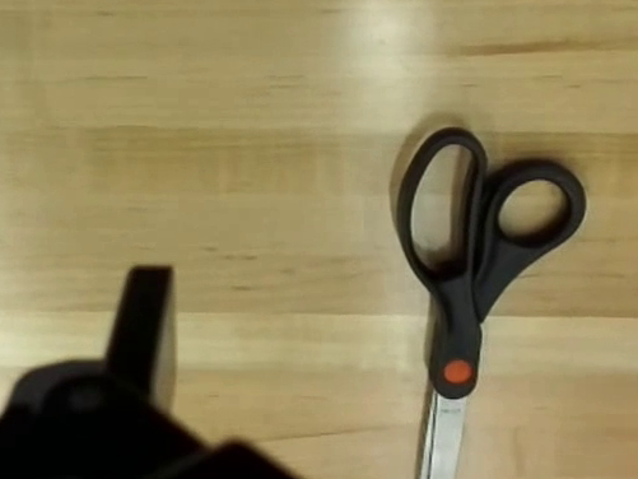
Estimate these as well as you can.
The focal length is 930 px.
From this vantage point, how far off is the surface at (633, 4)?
336 mm

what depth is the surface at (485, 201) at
361 mm

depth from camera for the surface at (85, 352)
386 mm

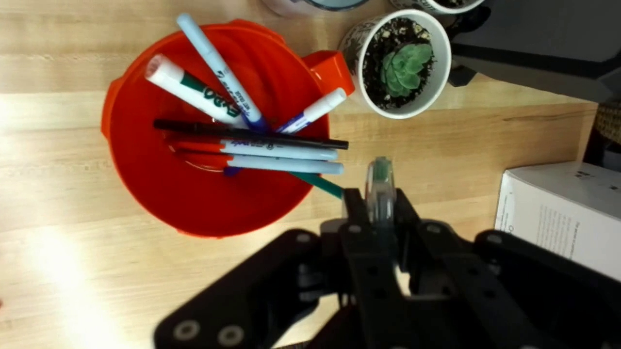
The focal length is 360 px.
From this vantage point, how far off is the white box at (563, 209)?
355 mm

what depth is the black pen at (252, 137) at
257 mm

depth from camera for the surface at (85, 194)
290 mm

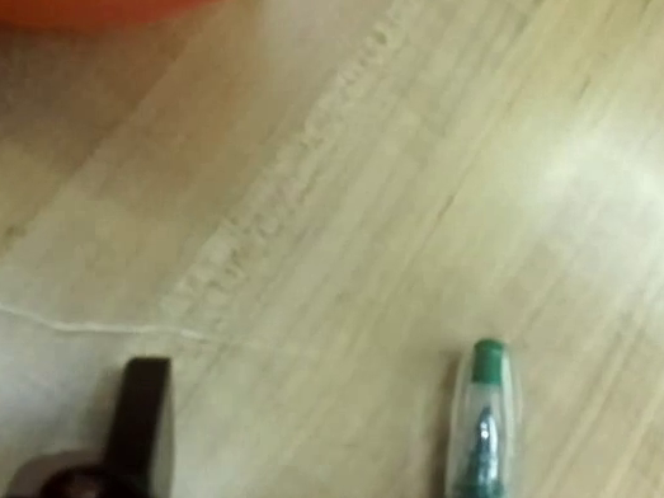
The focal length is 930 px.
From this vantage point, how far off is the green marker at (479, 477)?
178 mm

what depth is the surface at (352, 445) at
177 mm

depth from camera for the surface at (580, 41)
220 mm

